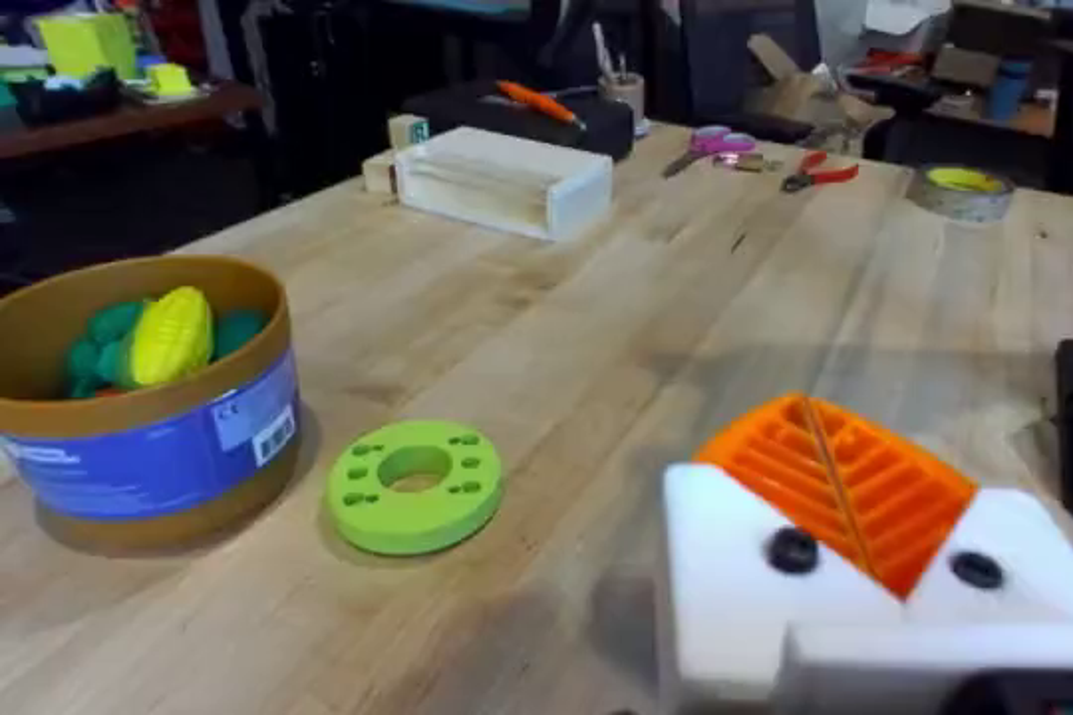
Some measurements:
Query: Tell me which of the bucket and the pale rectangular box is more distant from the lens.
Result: pale rectangular box
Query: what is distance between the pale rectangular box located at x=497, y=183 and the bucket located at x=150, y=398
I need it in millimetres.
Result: 429
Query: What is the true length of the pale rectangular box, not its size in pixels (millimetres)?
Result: 214
